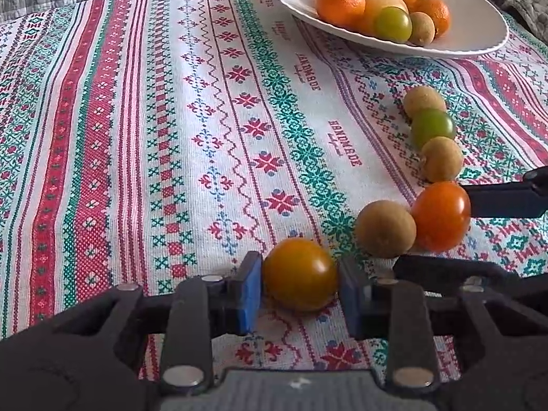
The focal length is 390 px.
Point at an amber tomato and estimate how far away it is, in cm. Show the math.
Location: (298, 272)
Endpoints: (271, 251), (331, 299)
Size in the image = √((331 - 271)² + (299 - 251)²) = 77 px
Real size ≈ 3.0 cm
Distance from the camera = focal length × real size / size in the image = 390 × 3.0 / 77 = 15.2 cm
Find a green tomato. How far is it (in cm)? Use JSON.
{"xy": [431, 123], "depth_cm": 22.3}
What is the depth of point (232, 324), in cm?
10.1
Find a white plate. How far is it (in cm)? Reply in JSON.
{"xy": [478, 29], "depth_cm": 30.5}
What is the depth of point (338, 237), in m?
0.187
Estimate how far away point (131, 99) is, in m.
0.234
